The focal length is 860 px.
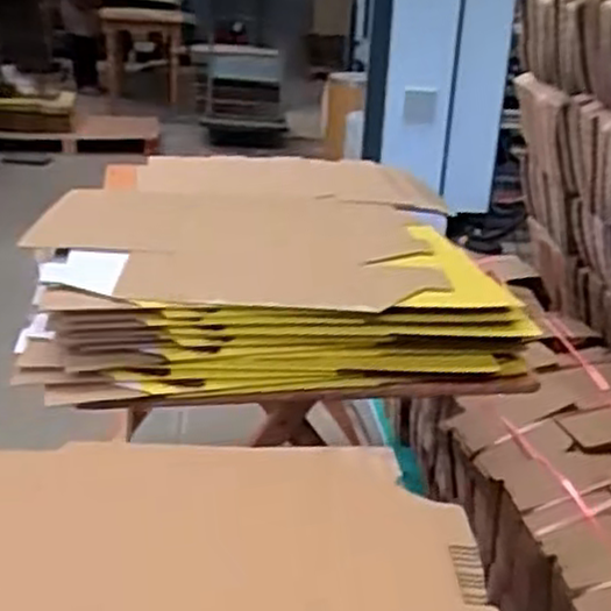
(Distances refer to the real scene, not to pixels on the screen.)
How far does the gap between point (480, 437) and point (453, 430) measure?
0.058 meters

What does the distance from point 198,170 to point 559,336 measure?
98.4cm

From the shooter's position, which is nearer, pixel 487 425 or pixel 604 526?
pixel 604 526

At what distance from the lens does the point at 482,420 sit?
1.646 m

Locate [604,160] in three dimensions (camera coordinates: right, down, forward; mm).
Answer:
(619, -301, 1737)

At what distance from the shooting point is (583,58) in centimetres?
182.2

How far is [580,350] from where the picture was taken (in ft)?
6.429

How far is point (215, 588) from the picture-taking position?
0.620 metres

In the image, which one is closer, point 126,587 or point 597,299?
point 126,587

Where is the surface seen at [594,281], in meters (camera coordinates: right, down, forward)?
(0.718, -0.061, 2.085)

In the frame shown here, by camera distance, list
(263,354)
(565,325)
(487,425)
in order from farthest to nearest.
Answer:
(565,325)
(487,425)
(263,354)

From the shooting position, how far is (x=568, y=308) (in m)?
2.341

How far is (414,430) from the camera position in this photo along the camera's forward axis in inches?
86.04

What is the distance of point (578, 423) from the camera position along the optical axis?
159.2 cm

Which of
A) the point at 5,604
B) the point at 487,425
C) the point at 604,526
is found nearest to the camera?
the point at 5,604

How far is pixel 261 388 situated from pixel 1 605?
0.499 m

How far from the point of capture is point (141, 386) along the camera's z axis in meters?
1.023

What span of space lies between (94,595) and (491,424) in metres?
1.128

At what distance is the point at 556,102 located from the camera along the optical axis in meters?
2.046

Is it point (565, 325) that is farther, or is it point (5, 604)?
point (565, 325)

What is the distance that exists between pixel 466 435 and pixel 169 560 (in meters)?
1.066

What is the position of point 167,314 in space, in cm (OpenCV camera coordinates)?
(-16.2, 1.1, 103.2)

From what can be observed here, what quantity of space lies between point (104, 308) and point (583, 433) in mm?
954
